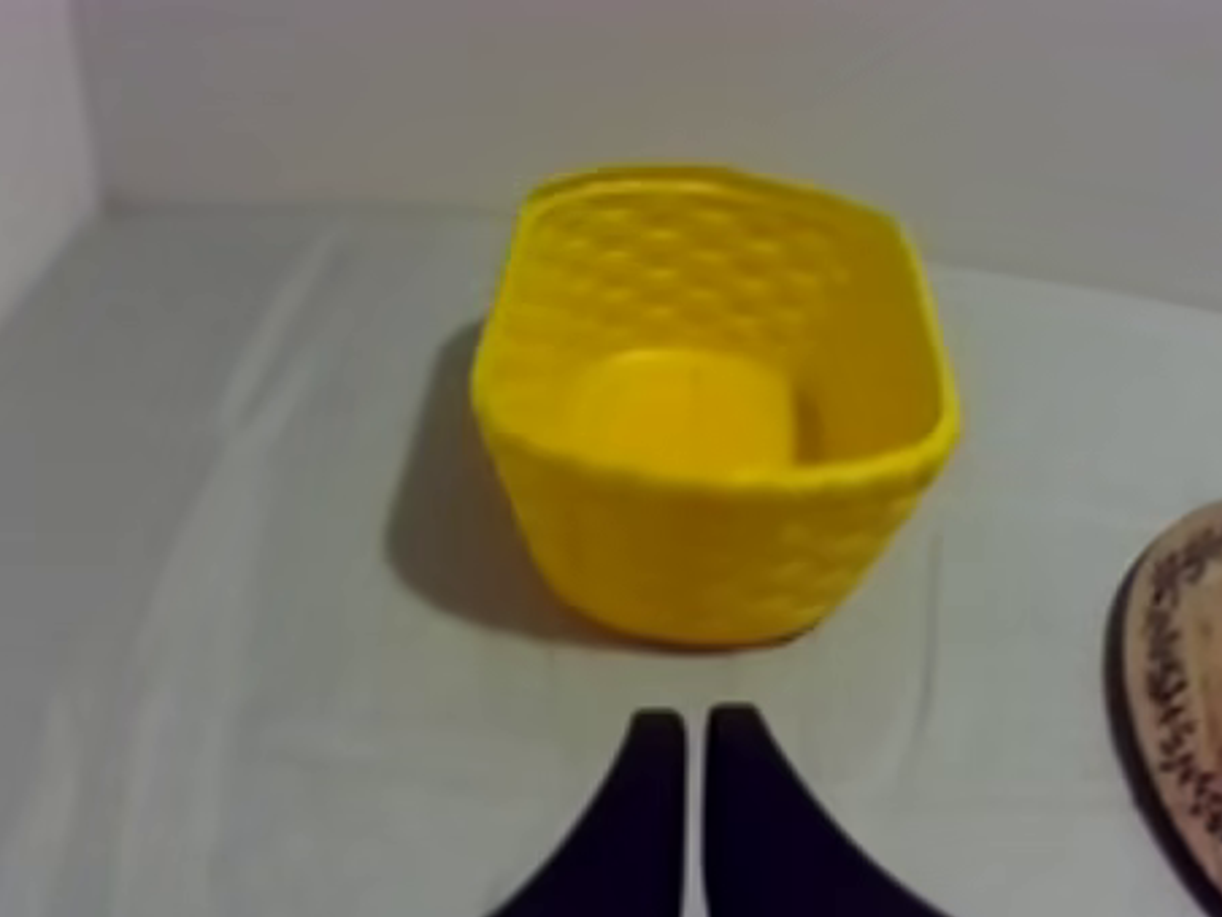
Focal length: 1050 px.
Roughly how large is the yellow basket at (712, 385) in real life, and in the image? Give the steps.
Real size ≈ 18.5 cm
Opposite edges: (474, 405), (955, 405)
Apparent size = 955 - 474 = 481 px
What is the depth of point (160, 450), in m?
0.508
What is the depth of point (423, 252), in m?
0.660
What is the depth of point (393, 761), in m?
0.397
